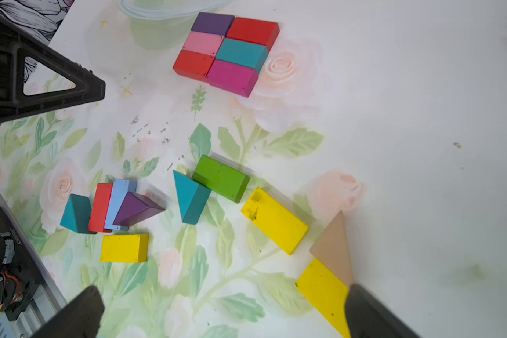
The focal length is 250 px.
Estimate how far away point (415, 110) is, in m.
0.220
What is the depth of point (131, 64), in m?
0.405
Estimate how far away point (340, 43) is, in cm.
26.7
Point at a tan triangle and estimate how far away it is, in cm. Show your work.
Pixel: (334, 253)
Opposite edges: (311, 254), (348, 248)
Size in pixels = sqrt((348 - 311)**2 + (254 - 248)**2) = 37 px
Real size ~ 2.8 cm
Distance = focal length * real size / size in pixels = 250 * 2.8 / 37 = 18.9 cm
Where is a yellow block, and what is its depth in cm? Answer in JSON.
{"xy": [321, 292], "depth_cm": 20.0}
